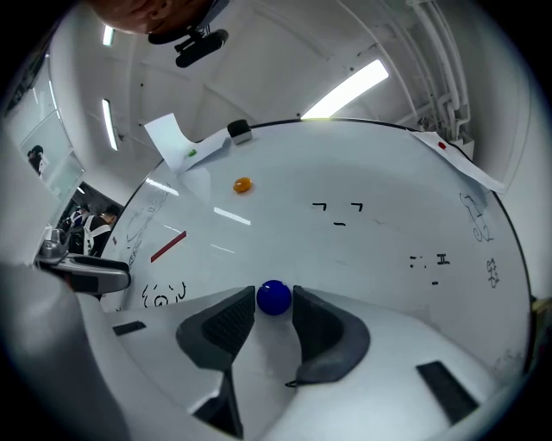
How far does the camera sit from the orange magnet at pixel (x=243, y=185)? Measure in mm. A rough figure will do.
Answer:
185 mm
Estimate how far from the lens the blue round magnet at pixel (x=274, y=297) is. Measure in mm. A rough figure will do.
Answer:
107 mm
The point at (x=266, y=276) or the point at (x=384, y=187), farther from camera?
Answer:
the point at (x=384, y=187)
